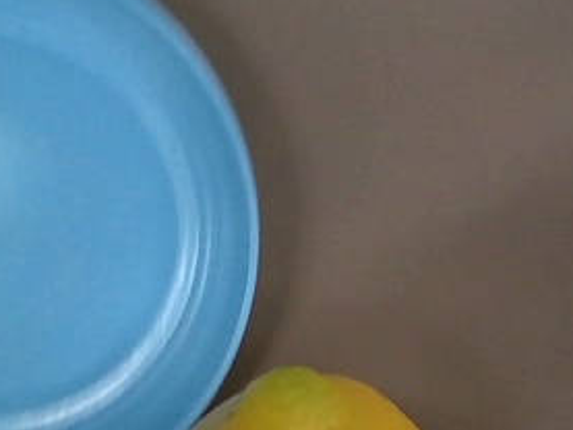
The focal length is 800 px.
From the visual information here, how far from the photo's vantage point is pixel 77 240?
0.28 meters

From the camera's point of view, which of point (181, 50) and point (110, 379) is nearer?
point (181, 50)

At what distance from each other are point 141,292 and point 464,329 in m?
0.12

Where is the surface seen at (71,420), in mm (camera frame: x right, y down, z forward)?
(-72, 70, 281)

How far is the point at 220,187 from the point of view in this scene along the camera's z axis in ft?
0.87

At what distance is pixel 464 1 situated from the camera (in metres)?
0.28

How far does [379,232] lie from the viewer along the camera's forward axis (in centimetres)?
28.7

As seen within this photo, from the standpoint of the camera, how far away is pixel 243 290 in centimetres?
26.1

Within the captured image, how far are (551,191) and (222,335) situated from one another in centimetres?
12.8

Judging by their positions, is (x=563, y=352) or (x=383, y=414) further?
(x=563, y=352)

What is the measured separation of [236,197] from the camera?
0.26 m

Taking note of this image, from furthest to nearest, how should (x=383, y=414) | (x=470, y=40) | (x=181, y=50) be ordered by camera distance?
(x=470, y=40), (x=181, y=50), (x=383, y=414)

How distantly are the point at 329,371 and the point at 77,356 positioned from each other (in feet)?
0.29

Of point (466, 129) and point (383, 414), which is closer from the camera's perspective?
point (383, 414)

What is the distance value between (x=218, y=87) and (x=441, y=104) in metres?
0.08

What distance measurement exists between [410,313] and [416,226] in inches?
1.26

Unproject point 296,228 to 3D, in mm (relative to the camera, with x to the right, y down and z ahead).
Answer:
(4, 5, 284)

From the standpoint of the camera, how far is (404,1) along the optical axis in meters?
0.28

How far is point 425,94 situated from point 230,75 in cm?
6.8

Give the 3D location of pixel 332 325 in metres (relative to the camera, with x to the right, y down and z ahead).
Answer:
(0.017, 0.040, 0.289)

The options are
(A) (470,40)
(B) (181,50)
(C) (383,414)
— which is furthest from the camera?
(A) (470,40)

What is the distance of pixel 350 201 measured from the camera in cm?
28.5

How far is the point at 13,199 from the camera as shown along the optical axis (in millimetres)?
275
